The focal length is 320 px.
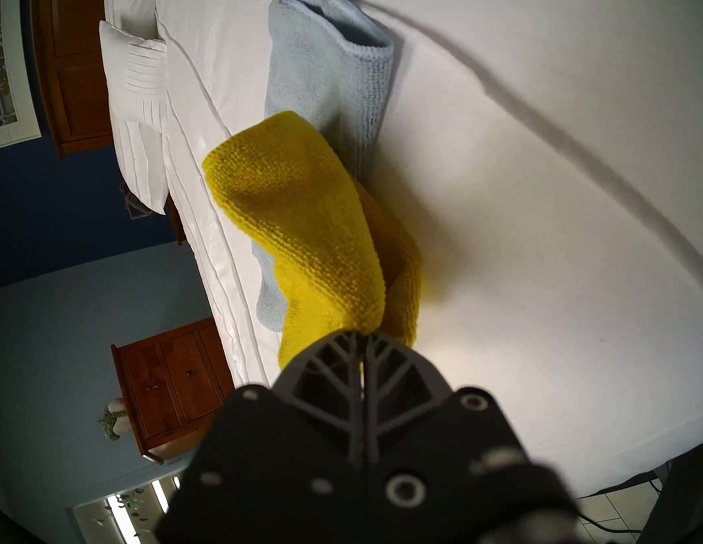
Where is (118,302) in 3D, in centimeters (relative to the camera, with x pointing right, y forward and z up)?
(-175.7, 227.3, -24.8)

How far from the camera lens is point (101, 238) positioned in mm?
2278

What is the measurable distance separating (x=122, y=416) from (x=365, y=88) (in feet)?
7.26

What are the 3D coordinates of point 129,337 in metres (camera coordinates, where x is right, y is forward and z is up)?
(-1.572, 2.145, -0.479)

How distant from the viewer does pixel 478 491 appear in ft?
0.16

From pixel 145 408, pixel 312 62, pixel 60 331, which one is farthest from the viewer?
pixel 60 331

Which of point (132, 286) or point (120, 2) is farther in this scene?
point (132, 286)

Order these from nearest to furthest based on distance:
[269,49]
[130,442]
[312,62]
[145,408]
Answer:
[312,62]
[269,49]
[145,408]
[130,442]

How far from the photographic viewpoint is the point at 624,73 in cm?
6.6

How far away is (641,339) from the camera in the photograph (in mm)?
84

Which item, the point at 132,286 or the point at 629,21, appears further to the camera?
the point at 132,286

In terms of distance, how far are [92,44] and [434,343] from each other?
6.982 feet

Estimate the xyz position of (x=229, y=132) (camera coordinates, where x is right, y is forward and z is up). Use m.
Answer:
(-0.161, 0.398, 0.182)

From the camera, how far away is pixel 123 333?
84.63 inches

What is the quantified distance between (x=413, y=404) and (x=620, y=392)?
7.8cm

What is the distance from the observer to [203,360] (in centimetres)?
180.6

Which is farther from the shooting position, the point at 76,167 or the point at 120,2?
the point at 76,167

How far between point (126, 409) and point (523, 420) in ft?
6.46

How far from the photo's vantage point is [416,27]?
114mm

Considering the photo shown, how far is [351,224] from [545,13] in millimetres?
93

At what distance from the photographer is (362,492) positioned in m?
0.05

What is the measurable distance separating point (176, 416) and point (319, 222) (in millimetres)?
1912

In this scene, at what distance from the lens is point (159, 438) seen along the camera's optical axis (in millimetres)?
1525
